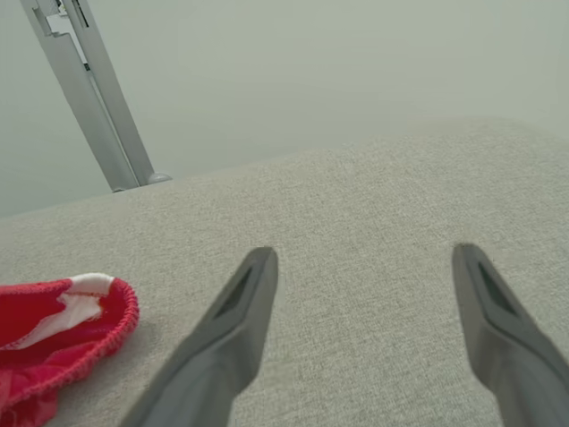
**Question:** Need depth of the spot at [328, 173] from the camera. Use cm.
**Answer:** 38.0cm.

**Question:** Need depth of the spot at [444, 422] from the camera. Use cm.
**Answer:** 17.1cm.

**Question:** Need depth of the spot at [522, 376] from the camera. Use cm.
**Answer:** 6.8cm.

**Question:** Need depth of the spot at [516, 140] from the camera. Use cm.
**Answer:** 38.2cm.

**Question:** Need depth of the spot at [513, 29] from the camera. Use cm.
**Answer:** 68.7cm.

**Question:** Need depth of the spot at [251, 299] from the camera. Use cm.
**Answer:** 9.3cm.

